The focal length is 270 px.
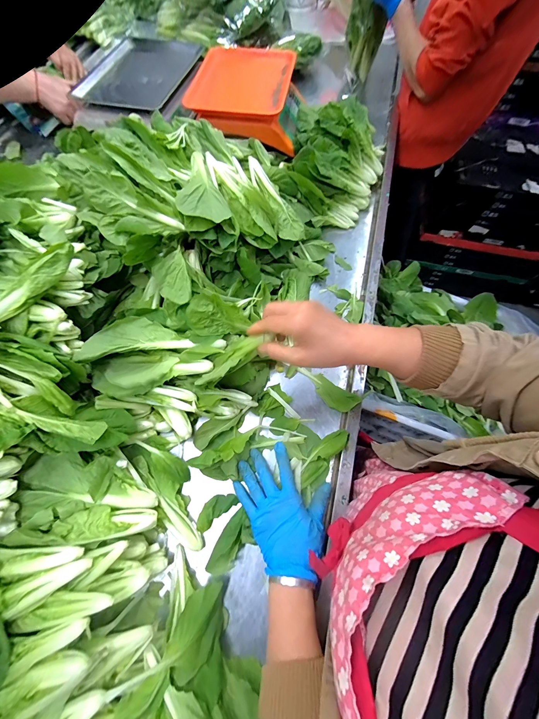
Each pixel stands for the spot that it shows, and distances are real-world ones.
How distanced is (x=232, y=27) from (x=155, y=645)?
4.305ft

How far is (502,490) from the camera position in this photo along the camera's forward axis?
20.1 centimetres

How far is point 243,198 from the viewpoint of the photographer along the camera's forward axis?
47.0 cm

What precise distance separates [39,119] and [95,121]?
264 mm

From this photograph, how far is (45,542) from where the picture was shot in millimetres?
319

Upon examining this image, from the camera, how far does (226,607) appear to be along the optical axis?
0.36 metres

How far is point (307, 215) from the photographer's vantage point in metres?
0.60

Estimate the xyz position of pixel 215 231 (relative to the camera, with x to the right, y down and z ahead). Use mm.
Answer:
(-89, -210, 449)

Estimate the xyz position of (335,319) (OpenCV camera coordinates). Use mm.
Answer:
(75, -45, 312)

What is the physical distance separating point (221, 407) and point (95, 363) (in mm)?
195

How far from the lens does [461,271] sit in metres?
1.21

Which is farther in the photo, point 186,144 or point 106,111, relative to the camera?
point 106,111

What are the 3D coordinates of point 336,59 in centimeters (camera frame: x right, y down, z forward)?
(24.1, -108.4, 98.9)

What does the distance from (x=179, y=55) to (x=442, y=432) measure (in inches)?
46.05

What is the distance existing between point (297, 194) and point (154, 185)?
0.29 meters

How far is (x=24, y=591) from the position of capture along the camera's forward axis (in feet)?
0.99

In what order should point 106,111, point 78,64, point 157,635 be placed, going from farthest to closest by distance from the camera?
point 78,64
point 106,111
point 157,635

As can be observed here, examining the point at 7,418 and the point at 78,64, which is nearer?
the point at 7,418

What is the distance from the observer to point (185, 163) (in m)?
0.49

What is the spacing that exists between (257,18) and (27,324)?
3.340 feet

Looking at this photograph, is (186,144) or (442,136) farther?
(442,136)

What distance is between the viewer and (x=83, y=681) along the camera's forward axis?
29.2 centimetres

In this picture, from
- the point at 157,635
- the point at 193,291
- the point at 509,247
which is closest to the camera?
the point at 157,635
